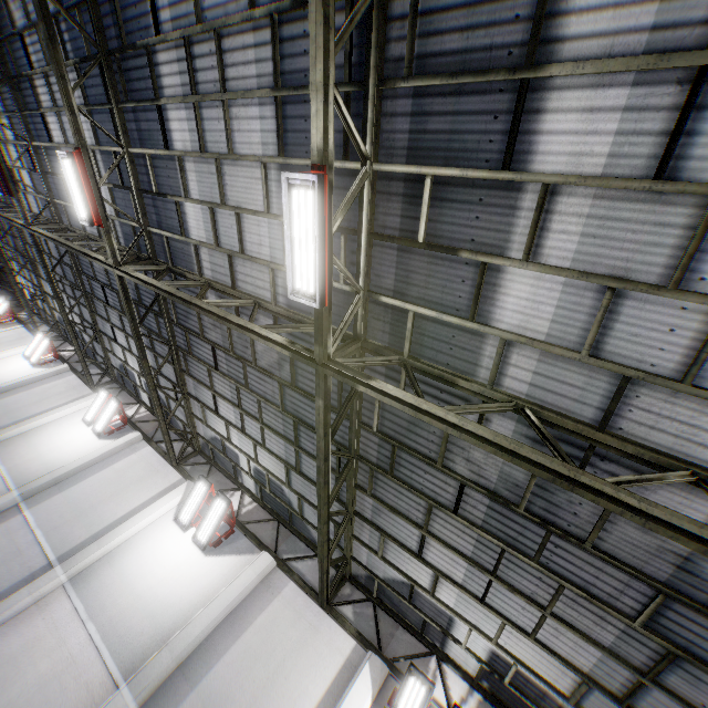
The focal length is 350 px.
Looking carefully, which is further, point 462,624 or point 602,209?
point 462,624

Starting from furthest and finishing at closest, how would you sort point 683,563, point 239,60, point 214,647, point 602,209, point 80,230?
point 80,230 → point 214,647 → point 239,60 → point 683,563 → point 602,209

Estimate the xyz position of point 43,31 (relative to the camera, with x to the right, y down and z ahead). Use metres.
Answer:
(-6.34, -6.59, 7.23)

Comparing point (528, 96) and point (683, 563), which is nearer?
point (528, 96)

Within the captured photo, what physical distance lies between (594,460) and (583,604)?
2.80m

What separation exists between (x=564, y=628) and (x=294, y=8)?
10579mm

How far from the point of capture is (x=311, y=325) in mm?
6910

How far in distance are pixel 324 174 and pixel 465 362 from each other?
3.26 meters

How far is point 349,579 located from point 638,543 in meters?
7.65

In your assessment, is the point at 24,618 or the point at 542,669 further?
the point at 24,618

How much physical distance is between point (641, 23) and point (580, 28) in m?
0.48

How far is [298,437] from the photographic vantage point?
921cm

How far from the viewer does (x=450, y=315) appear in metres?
5.17

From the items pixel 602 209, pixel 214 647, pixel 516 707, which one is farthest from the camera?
pixel 214 647

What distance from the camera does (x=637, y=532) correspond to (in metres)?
4.73

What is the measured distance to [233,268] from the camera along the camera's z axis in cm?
820

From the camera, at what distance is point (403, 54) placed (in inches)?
171

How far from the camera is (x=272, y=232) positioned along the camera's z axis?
695 centimetres

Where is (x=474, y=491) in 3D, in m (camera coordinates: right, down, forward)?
(2.11, 2.42, 6.22)

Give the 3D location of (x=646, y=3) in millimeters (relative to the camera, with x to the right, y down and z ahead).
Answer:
(2506, -2998, 3031)

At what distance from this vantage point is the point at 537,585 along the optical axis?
612cm

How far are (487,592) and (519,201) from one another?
274 inches

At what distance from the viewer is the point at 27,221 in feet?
44.3
